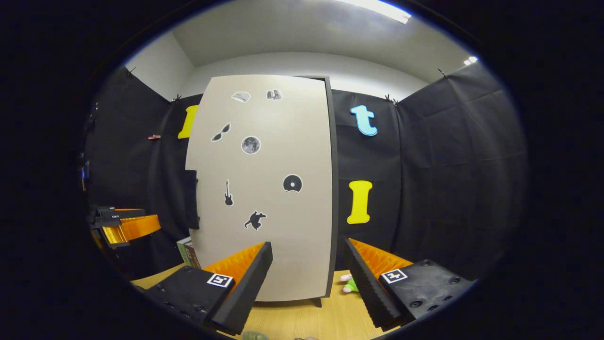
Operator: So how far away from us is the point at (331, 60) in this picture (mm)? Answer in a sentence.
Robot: In camera coordinates, the point at (331, 60) has a depth of 1013 mm.
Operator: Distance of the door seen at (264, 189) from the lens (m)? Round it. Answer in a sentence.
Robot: In camera coordinates, the door seen at (264, 189) has a depth of 0.30 m.
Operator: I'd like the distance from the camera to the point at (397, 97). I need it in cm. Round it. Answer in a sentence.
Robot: Measured from the camera, the point at (397, 97) is 97 cm away.
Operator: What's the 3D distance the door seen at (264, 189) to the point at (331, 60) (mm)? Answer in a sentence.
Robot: The segment joining the door seen at (264, 189) and the point at (331, 60) has a length of 1471 mm.
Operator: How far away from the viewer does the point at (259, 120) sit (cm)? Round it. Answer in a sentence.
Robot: The point at (259, 120) is at a depth of 31 cm.
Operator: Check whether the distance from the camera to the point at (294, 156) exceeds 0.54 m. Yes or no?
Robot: no
